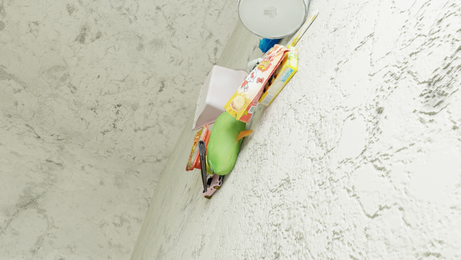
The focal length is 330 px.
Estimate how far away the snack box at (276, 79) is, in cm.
82.8
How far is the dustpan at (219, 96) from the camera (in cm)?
124.5
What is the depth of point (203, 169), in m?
0.94
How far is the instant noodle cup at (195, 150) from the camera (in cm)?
119.5
